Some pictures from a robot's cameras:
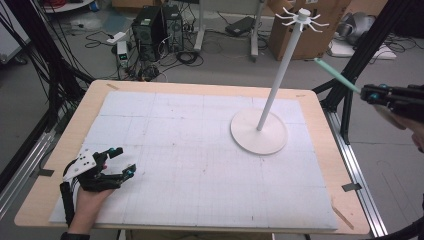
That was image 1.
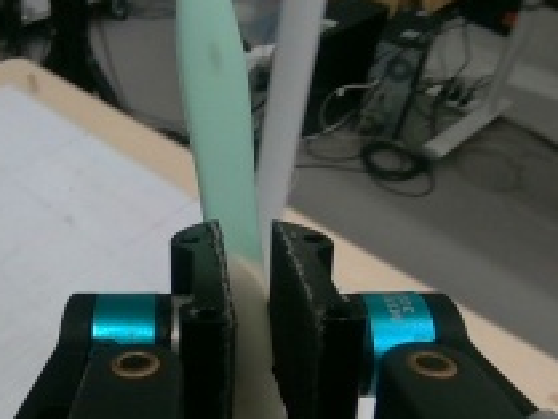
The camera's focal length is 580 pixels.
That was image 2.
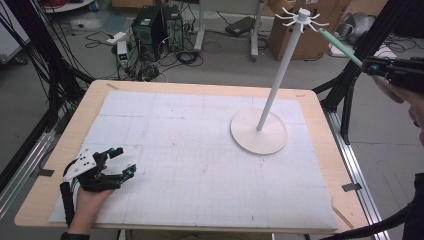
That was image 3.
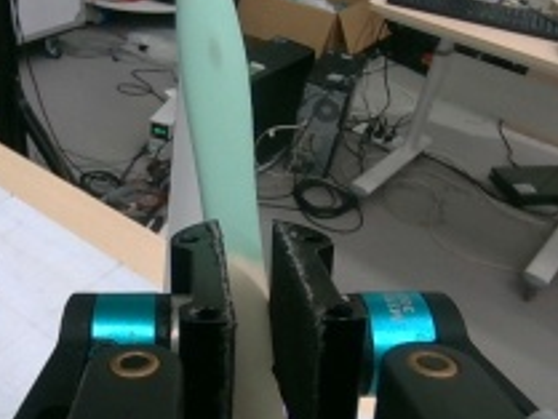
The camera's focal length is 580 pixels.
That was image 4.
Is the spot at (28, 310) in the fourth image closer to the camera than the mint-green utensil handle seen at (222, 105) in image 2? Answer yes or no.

No

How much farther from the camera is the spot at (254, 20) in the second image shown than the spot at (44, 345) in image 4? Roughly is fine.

216 cm

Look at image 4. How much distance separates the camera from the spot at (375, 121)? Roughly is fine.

242 cm

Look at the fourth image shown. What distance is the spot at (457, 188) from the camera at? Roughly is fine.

218 cm

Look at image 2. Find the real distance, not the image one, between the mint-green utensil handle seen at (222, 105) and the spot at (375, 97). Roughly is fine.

188 cm

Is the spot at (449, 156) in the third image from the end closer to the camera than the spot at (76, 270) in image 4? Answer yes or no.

No

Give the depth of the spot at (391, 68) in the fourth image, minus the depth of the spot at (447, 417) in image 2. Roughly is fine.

293 cm

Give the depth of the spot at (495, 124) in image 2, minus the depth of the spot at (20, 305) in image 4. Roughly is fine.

166 cm

